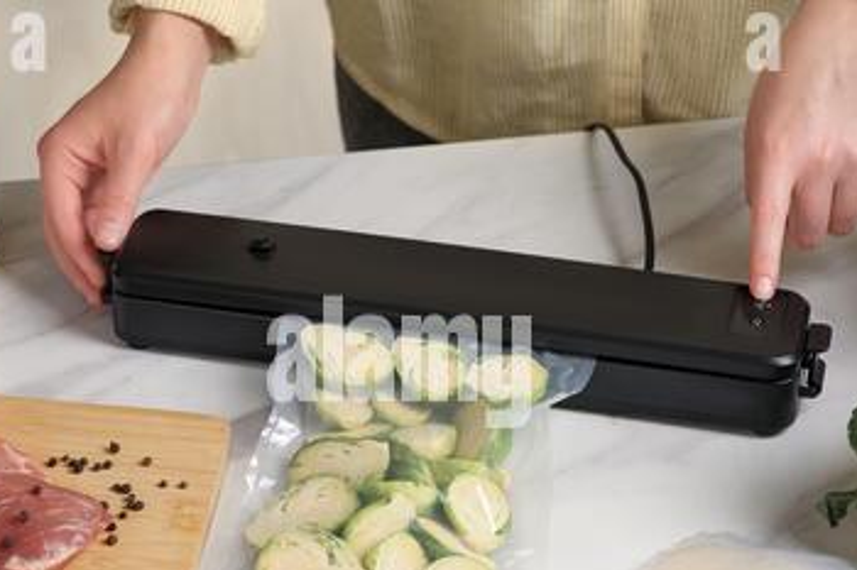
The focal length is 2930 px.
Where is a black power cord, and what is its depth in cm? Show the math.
Location: (640, 192)
Endpoints: (603, 123), (654, 270)
Apparent size = √((654 - 603)² + (270 - 123)²) = 156 px
Real size ≈ 8.3 cm
Distance from the camera = focal length · real size / apparent size = 2930 · 8.3 / 156 = 155.9 cm
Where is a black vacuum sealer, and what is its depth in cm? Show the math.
Location: (561, 299)
Endpoints: (116, 260), (821, 363)
Apparent size = √((821 - 116)² + (363 - 260)²) = 712 px
Real size ≈ 36.0 cm
Distance from the camera = focal length · real size / apparent size = 2930 · 36.0 / 712 = 148.1 cm
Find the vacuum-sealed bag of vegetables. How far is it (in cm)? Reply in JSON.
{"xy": [397, 495], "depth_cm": 138.5}
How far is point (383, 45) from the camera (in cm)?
172.1
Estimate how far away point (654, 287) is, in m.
1.488
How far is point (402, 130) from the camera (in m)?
1.769
